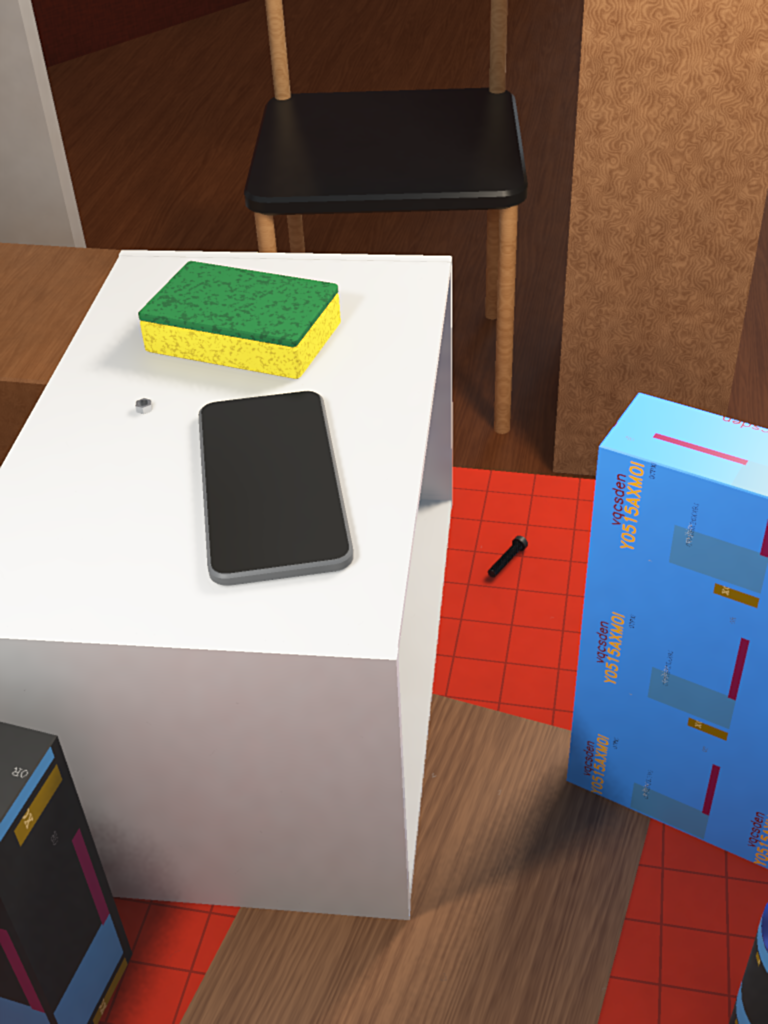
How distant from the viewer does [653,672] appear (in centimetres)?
69.1

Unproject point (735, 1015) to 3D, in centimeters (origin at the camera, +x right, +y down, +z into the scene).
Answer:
(18.8, 26.9, 63.9)

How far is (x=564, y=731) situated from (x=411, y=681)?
0.373ft

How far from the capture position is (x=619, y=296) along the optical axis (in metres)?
1.780

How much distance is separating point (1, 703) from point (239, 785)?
0.439 ft

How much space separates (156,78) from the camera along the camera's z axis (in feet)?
11.347

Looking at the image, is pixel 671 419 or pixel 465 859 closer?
pixel 671 419

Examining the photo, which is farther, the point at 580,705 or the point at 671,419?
the point at 580,705

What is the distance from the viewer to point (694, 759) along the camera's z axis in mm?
716

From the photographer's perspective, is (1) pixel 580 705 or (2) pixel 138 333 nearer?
(1) pixel 580 705

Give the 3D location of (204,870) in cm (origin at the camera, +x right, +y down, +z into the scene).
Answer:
(-10.7, 21.4, 71.4)

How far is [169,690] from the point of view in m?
0.606

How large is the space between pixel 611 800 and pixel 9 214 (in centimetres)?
179.5

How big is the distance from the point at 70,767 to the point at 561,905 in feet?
1.002

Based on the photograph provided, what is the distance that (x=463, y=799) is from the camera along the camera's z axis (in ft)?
2.589

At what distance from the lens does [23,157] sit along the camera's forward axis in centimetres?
211.0

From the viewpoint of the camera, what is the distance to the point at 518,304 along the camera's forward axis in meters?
2.437

